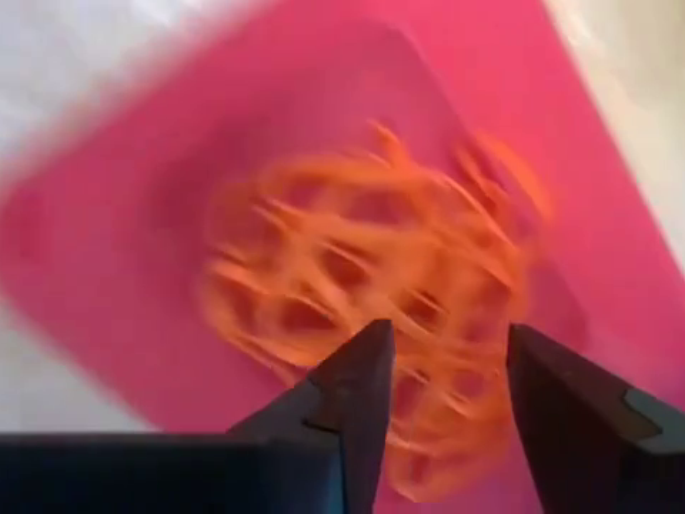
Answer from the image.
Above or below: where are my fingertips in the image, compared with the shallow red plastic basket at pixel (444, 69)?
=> below
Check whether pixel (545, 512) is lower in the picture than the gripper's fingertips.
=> yes
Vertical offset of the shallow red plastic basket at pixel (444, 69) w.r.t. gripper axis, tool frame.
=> up: 61 millimetres
